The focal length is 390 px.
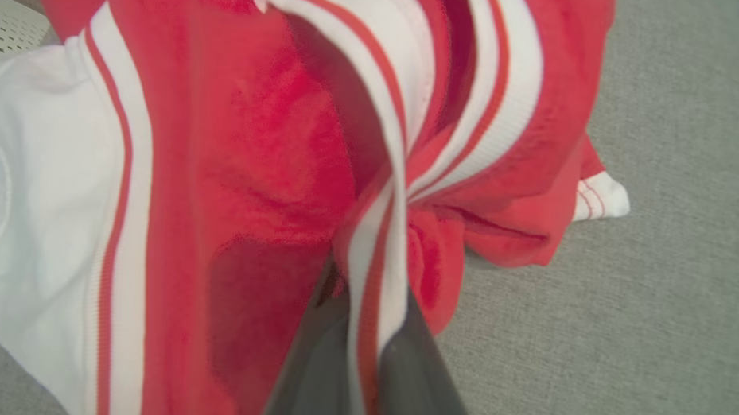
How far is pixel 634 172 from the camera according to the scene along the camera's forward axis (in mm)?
171

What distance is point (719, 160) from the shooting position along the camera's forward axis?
18.1cm

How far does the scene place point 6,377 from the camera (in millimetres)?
127

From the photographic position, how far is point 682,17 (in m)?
0.204

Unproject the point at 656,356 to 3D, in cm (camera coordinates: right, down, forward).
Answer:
(11.5, 6.0, 15.6)

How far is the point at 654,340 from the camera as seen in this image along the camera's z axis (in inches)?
6.18

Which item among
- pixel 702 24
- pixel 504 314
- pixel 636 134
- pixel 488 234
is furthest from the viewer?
pixel 702 24

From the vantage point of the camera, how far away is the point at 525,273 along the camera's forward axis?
15.5 centimetres

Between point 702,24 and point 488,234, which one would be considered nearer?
point 488,234

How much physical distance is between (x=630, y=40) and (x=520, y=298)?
0.145m

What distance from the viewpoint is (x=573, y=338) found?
0.153 meters

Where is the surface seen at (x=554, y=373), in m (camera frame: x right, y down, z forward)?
(0.070, 0.063, 0.150)

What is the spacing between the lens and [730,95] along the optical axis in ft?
0.636

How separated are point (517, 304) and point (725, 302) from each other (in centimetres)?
9.8

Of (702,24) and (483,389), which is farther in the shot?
(702,24)

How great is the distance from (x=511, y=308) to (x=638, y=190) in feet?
0.265

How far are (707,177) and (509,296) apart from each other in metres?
0.117
